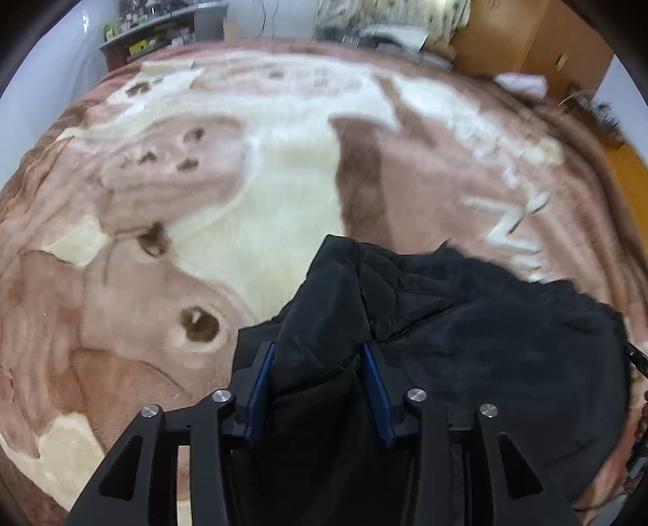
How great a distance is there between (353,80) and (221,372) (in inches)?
23.58

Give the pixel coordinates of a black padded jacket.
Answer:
(465,331)

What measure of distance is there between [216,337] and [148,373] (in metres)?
0.074

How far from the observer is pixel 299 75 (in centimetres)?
40.6

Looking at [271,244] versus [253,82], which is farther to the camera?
[253,82]

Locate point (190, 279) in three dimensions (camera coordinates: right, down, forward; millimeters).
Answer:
(-118, -3, 207)

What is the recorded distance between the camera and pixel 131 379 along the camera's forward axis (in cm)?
16.2

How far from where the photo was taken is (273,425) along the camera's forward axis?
10.2cm

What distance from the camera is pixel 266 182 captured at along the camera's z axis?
25.1 cm

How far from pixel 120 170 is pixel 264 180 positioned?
8.52 inches

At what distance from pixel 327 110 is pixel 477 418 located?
425mm

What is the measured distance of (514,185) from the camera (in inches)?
13.02

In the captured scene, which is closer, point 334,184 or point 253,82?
point 334,184

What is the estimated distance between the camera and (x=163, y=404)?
0.529 ft

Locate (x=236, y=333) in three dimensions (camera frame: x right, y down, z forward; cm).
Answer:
(-6.9, 4.2, 19.6)

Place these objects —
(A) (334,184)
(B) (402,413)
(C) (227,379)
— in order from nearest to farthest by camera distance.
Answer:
(B) (402,413) → (C) (227,379) → (A) (334,184)

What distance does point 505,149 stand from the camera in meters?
0.398

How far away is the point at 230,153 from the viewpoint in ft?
0.868
